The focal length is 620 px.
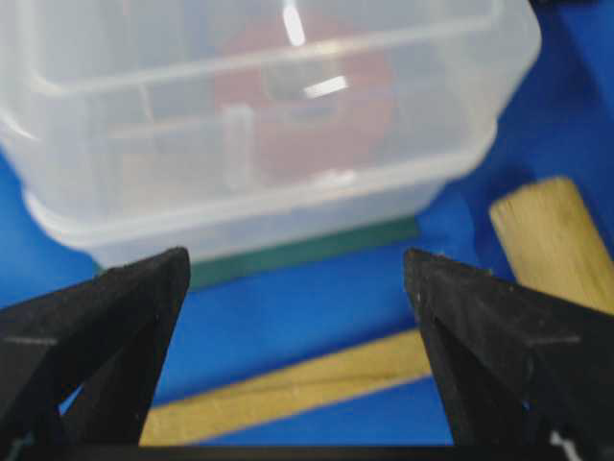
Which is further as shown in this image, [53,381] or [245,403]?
[245,403]

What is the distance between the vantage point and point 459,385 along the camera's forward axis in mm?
122

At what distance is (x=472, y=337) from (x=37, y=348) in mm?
70

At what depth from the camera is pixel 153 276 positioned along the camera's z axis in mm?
128

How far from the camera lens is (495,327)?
0.097m

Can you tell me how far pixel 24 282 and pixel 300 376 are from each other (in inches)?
5.71

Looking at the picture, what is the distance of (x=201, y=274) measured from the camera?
315 millimetres

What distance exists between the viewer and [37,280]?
31.1 cm

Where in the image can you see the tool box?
(240, 115)

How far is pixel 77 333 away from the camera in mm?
95

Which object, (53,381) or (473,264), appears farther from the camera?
(473,264)

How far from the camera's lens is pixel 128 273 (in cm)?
12.7

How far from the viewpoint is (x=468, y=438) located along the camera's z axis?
0.115 meters

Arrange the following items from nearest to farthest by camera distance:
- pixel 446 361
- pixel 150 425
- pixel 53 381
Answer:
pixel 53 381
pixel 446 361
pixel 150 425

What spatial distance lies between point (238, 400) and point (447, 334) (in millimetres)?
177

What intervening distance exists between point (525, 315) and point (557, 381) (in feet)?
0.070

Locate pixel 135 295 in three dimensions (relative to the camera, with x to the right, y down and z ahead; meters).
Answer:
(-0.032, 0.011, 0.118)

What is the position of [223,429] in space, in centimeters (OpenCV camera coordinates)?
(-3.6, 8.6, 28.1)
